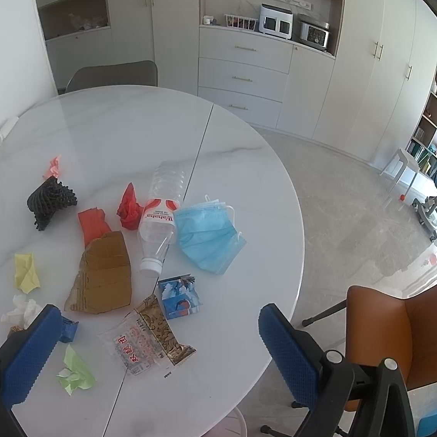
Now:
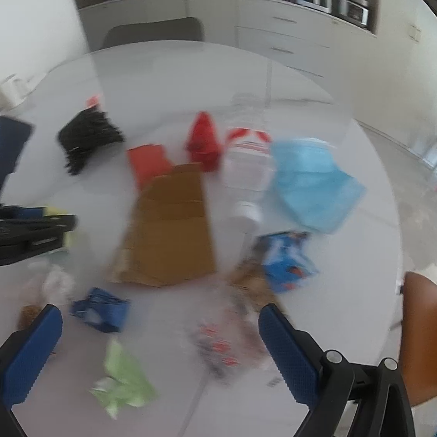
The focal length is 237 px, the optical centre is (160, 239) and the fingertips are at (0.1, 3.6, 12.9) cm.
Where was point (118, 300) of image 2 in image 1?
[71, 322]
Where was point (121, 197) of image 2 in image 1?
[74, 250]
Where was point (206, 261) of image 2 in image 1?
[125, 297]
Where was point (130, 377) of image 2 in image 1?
[80, 370]
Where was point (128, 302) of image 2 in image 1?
[77, 323]
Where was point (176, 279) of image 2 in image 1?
[105, 309]
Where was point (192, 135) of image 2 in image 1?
[122, 204]
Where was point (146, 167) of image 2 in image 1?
[89, 229]
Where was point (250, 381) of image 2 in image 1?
[153, 375]
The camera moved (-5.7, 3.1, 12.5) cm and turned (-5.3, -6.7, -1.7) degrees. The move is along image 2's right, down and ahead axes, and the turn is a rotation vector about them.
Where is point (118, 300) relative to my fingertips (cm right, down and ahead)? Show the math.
Same point in image 1: (71, 322)
Lens distortion: too large to triangulate
Depth by eye ≈ 20.8 cm
Right of the camera ≈ -3.8 cm
Down from the camera ≈ 5.5 cm
From the fingertips = (right, down, depth) − fingertips = (-3.8, 5.5, 20.8) − (0.1, 3.6, 12.9) = (-3.9, 1.9, 7.9) cm
Between the fingers? no
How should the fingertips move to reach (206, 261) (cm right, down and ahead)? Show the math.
Same point in image 1: (125, 297)
Lens distortion: small
With the camera's turn undone = (125, 297) rotated by (5.3, 6.7, 1.7) degrees = (152, 273)
Shift in x = 152 − 206 = -54 px
Pixels from centre = 152 − 160 = -8 px
Depth = (focal length × move right − pixels from centre × move ahead) / shift = (237 × (-5.7) − (-8) × 12.5) / (-54) = (-1350.9 − (-100)) / (-54) = -1250.9 / (-54) = 23.2 cm
Right of the camera = (x − centre x) × depth / focal length = (206 − 160) × 23.2 / 237 = 4.5 cm
Down from the camera = (y − centre y) × depth / focal length = (261 − 239) × 23.2 / 237 = 2.2 cm
From the fingertips = (right, down, depth) − fingertips = (4.5, 2.2, 23.2) − (0.1, 3.6, 12.9) = (4.4, -1.4, 10.3) cm
Between the fingers? no
